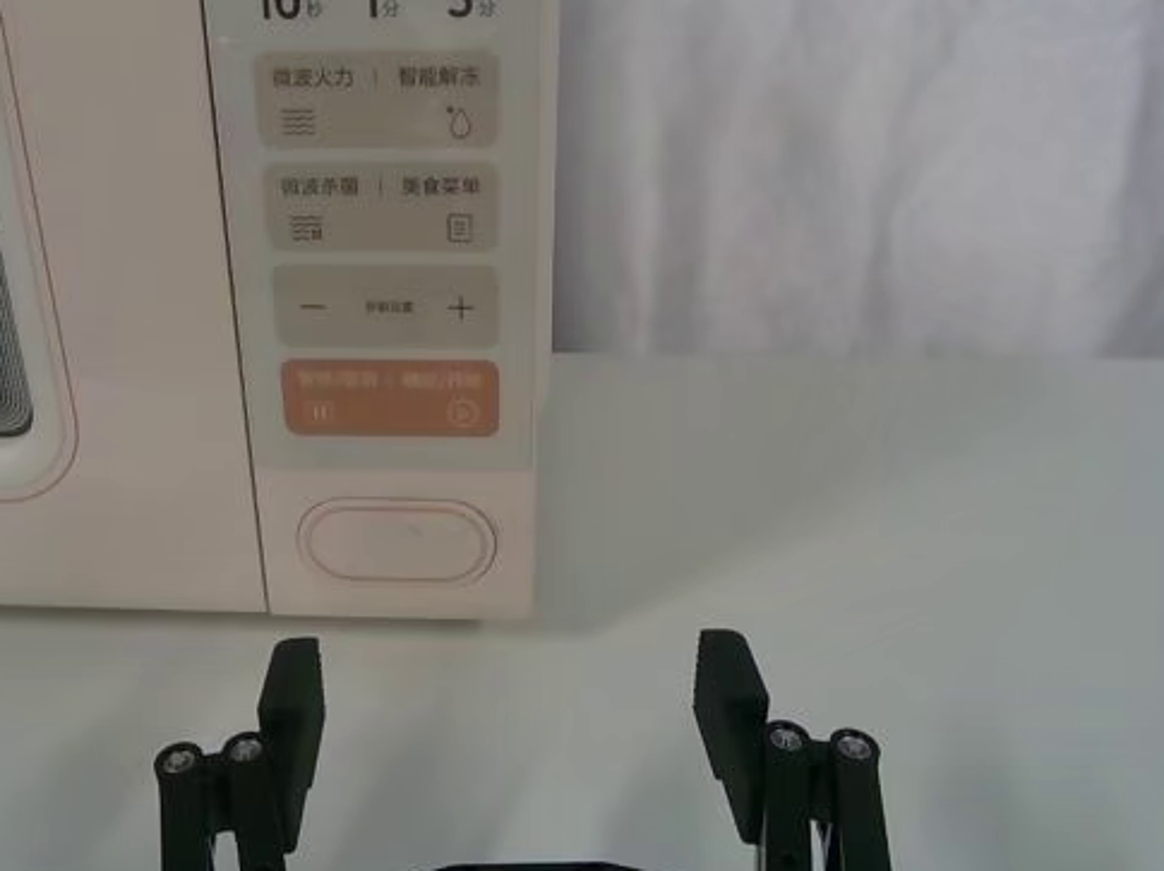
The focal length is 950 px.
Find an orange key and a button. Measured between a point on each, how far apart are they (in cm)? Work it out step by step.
Orange key: at (390, 406), depth ≈ 25.8 cm
Button: at (397, 541), depth ≈ 27.6 cm
Offset across the image ≈ 4.0 cm
Depth offset = 27.6 - 25.8 = 1.8 cm
Straight-line distance = sqrt(offset across the image^2 + depth offset^2) = sqrt(4.0^2 + 1.8^2) = 4.4 cm
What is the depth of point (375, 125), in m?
0.229
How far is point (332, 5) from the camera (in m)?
0.219
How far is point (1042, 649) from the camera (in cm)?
29.5
